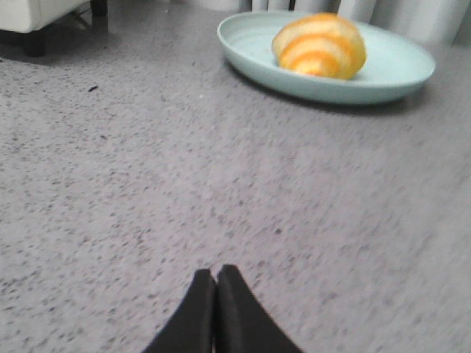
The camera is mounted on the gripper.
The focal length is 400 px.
The jaws are nearer to one of the bread and the plate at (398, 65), namely the bread.
